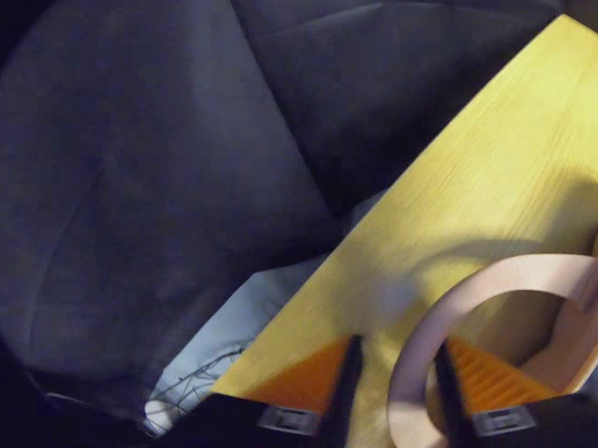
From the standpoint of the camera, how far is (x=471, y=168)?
15.8 cm

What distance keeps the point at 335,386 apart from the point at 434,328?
1.98 inches

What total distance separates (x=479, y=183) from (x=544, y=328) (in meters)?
0.117

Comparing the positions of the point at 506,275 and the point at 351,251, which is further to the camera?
the point at 351,251

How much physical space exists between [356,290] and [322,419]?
0.098m

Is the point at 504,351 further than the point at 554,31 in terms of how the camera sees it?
No

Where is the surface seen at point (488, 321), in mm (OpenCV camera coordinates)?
(104, 68, 133)

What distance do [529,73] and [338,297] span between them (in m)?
0.266

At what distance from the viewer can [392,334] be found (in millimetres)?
149

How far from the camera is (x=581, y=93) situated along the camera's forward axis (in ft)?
0.471

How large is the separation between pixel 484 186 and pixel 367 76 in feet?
0.646

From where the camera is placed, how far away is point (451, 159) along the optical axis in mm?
163

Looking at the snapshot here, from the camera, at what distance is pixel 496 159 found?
155 mm

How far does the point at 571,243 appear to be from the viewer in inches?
4.93

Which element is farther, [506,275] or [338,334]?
[338,334]

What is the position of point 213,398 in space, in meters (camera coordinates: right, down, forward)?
(-0.036, 0.066, 0.081)

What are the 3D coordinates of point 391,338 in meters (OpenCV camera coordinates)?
(0.048, 0.075, 0.149)

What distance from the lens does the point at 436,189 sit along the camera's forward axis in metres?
0.162

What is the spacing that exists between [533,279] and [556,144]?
0.138 meters

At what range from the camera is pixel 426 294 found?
0.149 m

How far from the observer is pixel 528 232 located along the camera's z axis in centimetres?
13.8
